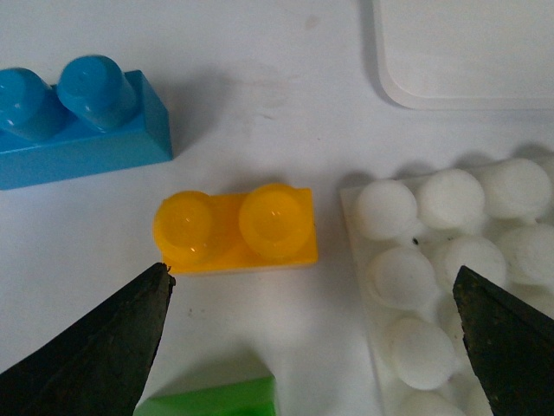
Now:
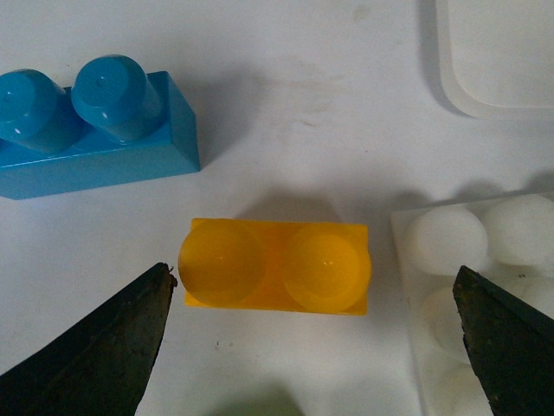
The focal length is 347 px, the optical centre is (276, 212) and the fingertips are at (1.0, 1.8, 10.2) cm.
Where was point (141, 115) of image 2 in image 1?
[118, 106]
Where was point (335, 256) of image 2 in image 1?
[282, 208]
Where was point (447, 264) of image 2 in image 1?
[387, 231]
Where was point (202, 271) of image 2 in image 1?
[172, 232]
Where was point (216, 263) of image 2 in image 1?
[184, 224]
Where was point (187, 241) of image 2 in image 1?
[158, 213]
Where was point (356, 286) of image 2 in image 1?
[301, 231]
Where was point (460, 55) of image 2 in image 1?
[392, 56]
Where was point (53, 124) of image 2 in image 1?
[40, 114]
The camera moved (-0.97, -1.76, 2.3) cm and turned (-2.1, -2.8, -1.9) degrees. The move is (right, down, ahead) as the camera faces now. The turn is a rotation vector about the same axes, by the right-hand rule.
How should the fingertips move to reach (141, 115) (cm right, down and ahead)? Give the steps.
In image 1: (118, 106)
Lens distortion: small
Without the rotation = (118, 106) rotated by (2.1, 2.8, 1.9) degrees = (140, 89)
Shift in y = 89 - 115 = -26 px
Pixels from centre = 89 - 212 = -123 px
Depth = (focal length * move down - pixels from centre * move ahead) / shift = (347 * (-1.76) - (-123) * 2.3) / (-26) = (-610.72 - (-282.9)) / (-26) = -327.82 / (-26) = 12.6 cm
Right of the camera = (x - centre x) * depth / focal length = (141 - 276) * 12.6 / 347 = -4.9 cm
Down from the camera = (y - centre y) * depth / focal length = (115 - 212) * 12.6 / 347 = -3.5 cm
Offset = (right, down, depth) - fingertips = (-4.9, -3.5, 12.6) - (1.0, 1.8, 10.2) = (-5.9, -5.3, 2.4) cm
Between the fingers? no
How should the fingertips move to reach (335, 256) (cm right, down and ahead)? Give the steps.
In image 1: (282, 208)
Lens distortion: small
Without the rotation = (282, 208) rotated by (2.1, 2.8, 1.9) degrees = (299, 196)
Shift in y = 196 - 256 = -60 px
Pixels from centre = 196 - 212 = -16 px
Depth = (focal length * move down - pixels from centre * move ahead) / shift = (347 * (-1.76) - (-16) * 2.3) / (-60) = (-610.72 - (-36.8)) / (-60) = -573.92 / (-60) = 9.6 cm
Right of the camera = (x - centre x) * depth / focal length = (335 - 276) * 9.6 / 347 = 1.6 cm
Down from the camera = (y - centre y) * depth / focal length = (256 - 212) * 9.6 / 347 = 1.2 cm
Offset = (right, down, depth) - fingertips = (1.6, 1.2, 9.6) - (1.0, 1.8, 10.2) = (0.6, -0.6, -0.6) cm
Between the fingers? yes
